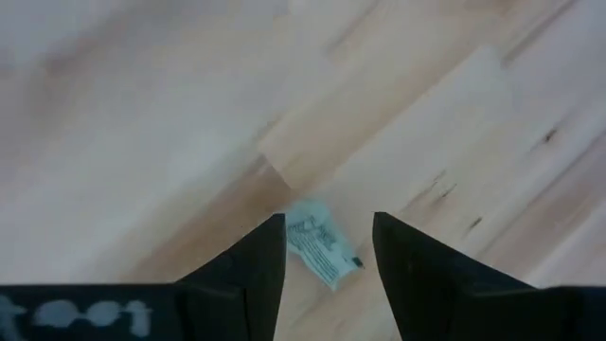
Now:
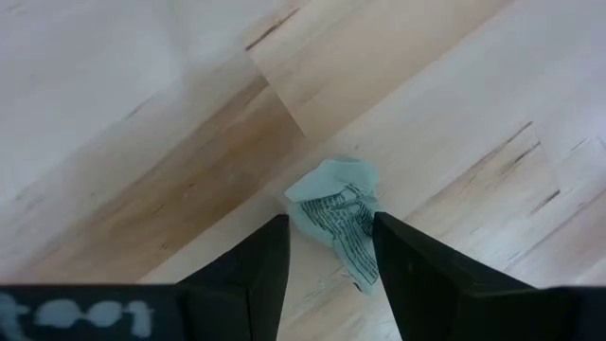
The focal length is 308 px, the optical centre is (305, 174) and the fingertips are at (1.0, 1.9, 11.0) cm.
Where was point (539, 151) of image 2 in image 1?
[457, 189]
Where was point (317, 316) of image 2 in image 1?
[310, 320]
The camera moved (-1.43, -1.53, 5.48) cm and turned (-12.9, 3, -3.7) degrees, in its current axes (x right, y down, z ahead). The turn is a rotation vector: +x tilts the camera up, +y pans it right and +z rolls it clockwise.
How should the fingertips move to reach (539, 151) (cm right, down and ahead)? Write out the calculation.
In image 1: (457, 189)
Lens distortion: small
Corrected for the turn = (457, 189) rotated by (12.9, -3, 3.7) degrees = (440, 129)
Shift in x = 440 - 539 = -99 px
Pixels from centre = 440 - 305 = 135 px
Depth = (focal length * move right - pixels from centre * move ahead) / shift = (308 * (-1.43) - 135 * 5.48) / (-99) = (-440.44 - 739.8) / (-99) = -1180.24 / (-99) = 11.9 cm
Right of the camera: about 9.2 cm
Down from the camera: about -0.9 cm
Offset = (right, down, depth) - fingertips = (9.2, -0.9, 11.9) - (1.0, 1.9, 11.0) = (8.2, -2.8, 0.9) cm
Between the fingers? no
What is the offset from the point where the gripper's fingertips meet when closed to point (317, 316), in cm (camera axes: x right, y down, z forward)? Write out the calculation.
In image 1: (310, 320)
Lens distortion: small
Corrected for the turn = (310, 320) rotated by (12.9, -3, 3.7) degrees = (287, 242)
Shift in y = 242 - 316 = -74 px
Pixels from centre = 242 - 174 = 68 px
Depth = (focal length * move down - pixels from centre * move ahead) / shift = (308 * (-1.53) - 68 * 5.48) / (-74) = (-471.24 - 372.64) / (-74) = -843.88 / (-74) = 11.4 cm
Right of the camera = (x - centre x) * depth / focal length = (317 - 305) * 11.4 / 308 = 0.4 cm
Down from the camera = (y - centre y) * depth / focal length = (316 - 174) * 11.4 / 308 = 5.3 cm
Offset = (right, down, depth) - fingertips = (0.4, 5.3, 11.4) - (1.0, 1.9, 11.0) = (-0.6, 3.4, 0.4) cm
Between the fingers? no
